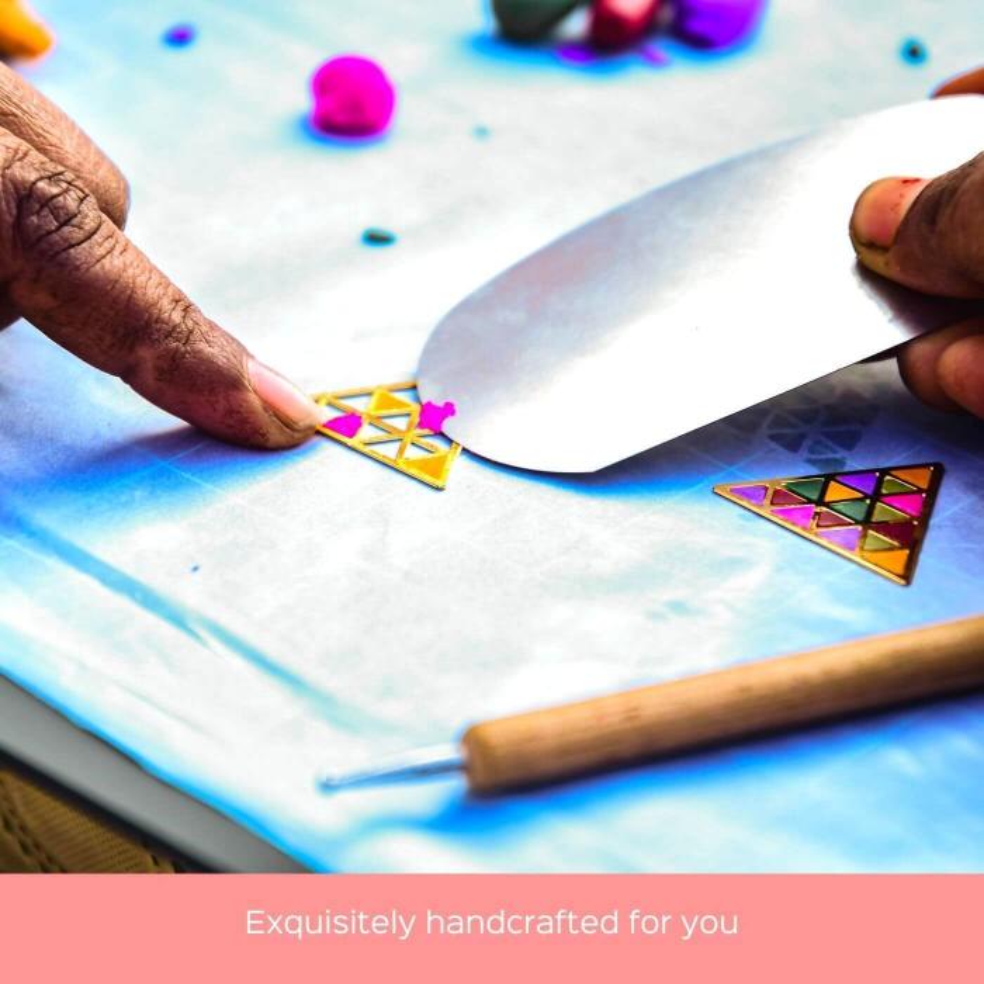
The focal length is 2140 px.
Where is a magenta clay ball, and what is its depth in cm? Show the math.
Pixel: (352, 97)
Opposite edges: (311, 79), (391, 115)
Apparent span = sqrt((391 - 311)**2 + (115 - 79)**2) = 88 px
Actual span ~ 1.8 cm
Distance = focal length * actual span / apparent span = 2140 * 1.8 / 88 = 43.8 cm
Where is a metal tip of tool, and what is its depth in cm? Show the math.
Pixel: (398, 769)
Opposite edges: (318, 786), (460, 755)
Apparent span = sqrt((460 - 318)**2 + (786 - 755)**2) = 145 px
Actual span ~ 1.9 cm
Distance = focal length * actual span / apparent span = 2140 * 1.9 / 145 = 28.0 cm
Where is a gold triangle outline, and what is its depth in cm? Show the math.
Pixel: (865, 526)
Opposite edges: (713, 489), (927, 523)
Apparent span = sqrt((927 - 713)**2 + (523 - 489)**2) = 217 px
Actual span ~ 3.4 cm
Distance = focal length * actual span / apparent span = 2140 * 3.4 / 217 = 33.5 cm
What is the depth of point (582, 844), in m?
0.290
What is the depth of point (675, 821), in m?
0.292
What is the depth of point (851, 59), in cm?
48.2
